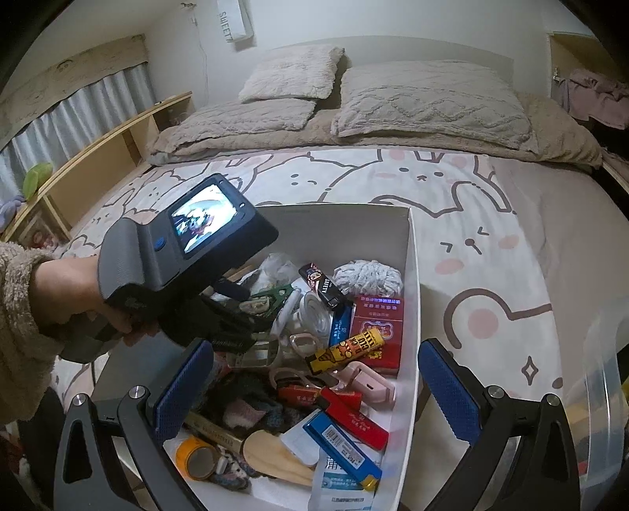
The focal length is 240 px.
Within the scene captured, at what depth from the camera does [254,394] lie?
7.73 inches

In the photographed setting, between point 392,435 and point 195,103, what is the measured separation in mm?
1678

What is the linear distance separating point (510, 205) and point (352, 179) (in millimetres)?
355

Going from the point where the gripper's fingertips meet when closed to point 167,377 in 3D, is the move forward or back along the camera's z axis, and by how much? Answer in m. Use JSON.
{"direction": "back", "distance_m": 0.056}

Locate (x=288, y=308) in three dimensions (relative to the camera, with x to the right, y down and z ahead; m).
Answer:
(-0.030, 0.039, 0.247)

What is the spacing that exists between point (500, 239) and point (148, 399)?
0.46 meters

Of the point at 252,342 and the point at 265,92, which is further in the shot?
the point at 265,92

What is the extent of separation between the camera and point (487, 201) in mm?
385

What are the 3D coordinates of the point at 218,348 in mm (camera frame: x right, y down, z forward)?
(-74, 58, 165)

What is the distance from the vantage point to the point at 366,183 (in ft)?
1.64

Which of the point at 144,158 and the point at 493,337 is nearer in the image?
the point at 493,337

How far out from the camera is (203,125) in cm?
78.7

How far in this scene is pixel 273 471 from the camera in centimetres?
15.0

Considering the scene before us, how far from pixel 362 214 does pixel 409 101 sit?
60.0cm

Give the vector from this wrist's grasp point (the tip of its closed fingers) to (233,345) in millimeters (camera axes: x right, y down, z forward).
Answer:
(-67, 22, 48)

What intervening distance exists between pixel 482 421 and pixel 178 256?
145 mm

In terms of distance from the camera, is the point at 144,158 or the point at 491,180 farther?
the point at 144,158

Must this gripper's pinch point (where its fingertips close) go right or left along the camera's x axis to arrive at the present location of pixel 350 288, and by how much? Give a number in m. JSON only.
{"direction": "right", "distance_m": 0.038}

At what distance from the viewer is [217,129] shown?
781mm

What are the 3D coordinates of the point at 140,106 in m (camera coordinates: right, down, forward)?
(-1.115, -1.037, 0.952)

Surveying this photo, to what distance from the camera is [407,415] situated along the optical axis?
0.12 metres

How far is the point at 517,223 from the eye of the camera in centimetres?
32.6

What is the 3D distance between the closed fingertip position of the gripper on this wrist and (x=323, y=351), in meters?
0.11

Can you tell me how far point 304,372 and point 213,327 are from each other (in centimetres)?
10.7

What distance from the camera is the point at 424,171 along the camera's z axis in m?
0.50

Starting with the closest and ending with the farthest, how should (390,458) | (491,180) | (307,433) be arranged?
(390,458) → (307,433) → (491,180)

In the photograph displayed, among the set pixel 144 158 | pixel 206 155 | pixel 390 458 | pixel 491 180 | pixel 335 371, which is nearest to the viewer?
pixel 390 458
